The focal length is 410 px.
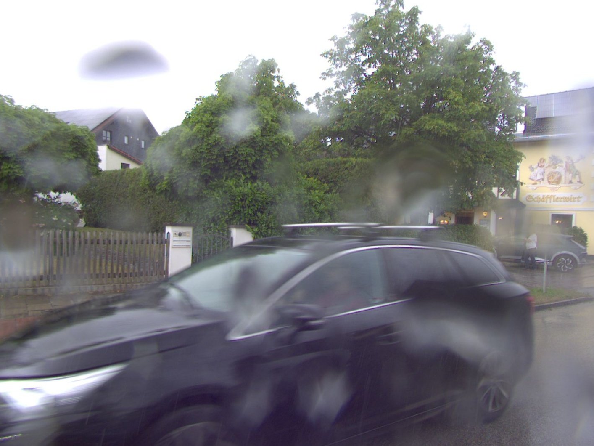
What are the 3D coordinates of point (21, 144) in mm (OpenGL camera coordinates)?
(-6676, 1837, -9494)

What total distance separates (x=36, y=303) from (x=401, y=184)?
10932 millimetres

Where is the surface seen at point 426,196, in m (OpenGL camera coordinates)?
(4.58, 0.91, -15.40)

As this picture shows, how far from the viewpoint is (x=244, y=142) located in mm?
9329

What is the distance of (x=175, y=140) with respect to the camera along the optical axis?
9.38m

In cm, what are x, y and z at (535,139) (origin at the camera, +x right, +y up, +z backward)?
(1398, 470, -2603)

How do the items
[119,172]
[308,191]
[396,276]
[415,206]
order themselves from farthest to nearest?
[119,172], [415,206], [308,191], [396,276]

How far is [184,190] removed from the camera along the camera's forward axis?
31.9ft

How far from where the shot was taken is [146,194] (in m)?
19.0

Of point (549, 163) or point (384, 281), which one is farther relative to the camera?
point (549, 163)

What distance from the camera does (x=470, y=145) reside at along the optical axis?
14.5 m

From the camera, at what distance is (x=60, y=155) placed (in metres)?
9.90

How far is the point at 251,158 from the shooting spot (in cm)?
957

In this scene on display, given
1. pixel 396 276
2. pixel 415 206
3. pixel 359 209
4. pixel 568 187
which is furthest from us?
pixel 568 187

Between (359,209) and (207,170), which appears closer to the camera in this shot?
(207,170)

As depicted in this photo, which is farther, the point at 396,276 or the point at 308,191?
the point at 308,191

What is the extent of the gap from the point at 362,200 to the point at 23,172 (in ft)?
29.6

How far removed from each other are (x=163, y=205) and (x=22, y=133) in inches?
346

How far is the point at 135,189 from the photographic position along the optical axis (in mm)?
19187

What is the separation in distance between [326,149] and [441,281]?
45.7 feet

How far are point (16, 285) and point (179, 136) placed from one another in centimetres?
443

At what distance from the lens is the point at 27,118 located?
986 cm

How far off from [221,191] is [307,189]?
114 inches
